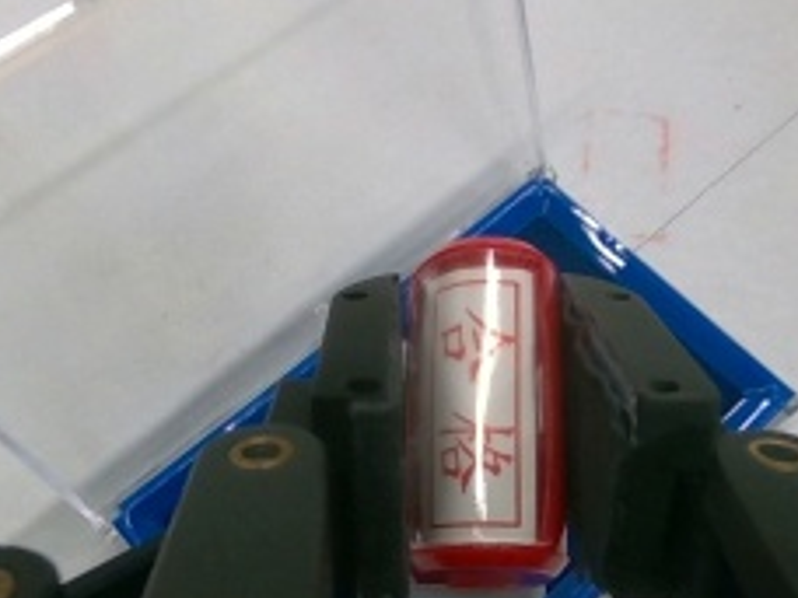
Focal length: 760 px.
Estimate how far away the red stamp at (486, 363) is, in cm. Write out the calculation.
True size ≈ 4.9 cm
Edges: (486, 239), (486, 589)
Size in the image = 589 - 239 = 350 px
Depth = focal length × true size / size in the image = 760 × 4.9 / 350 = 10.6 cm
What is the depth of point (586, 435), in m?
0.10
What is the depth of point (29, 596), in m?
0.06
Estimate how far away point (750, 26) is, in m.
0.23
